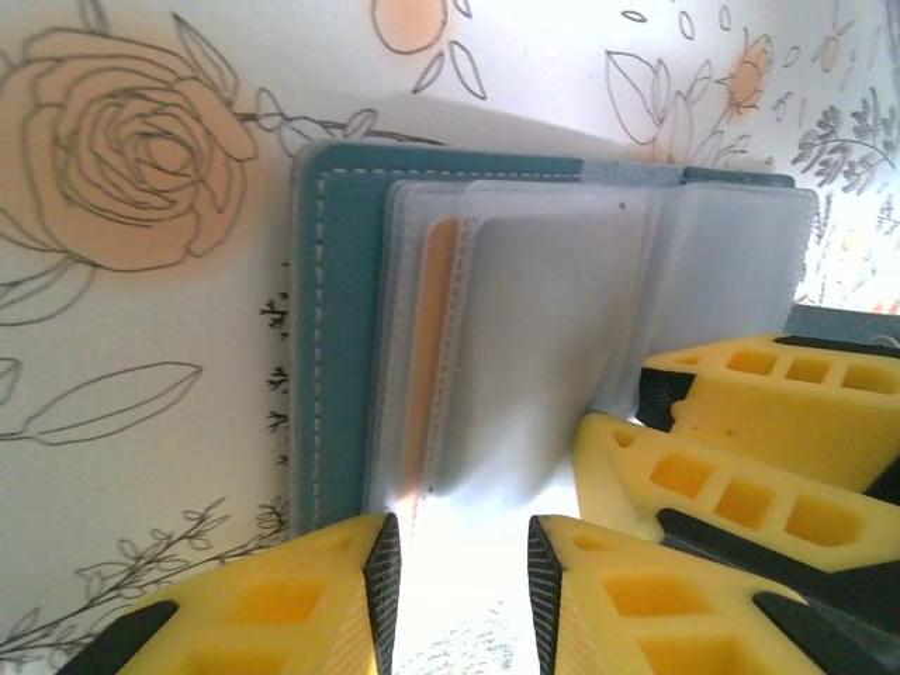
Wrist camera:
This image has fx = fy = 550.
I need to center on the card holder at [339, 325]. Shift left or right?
left
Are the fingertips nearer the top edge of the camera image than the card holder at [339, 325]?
no
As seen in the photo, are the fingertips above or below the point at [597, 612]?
above
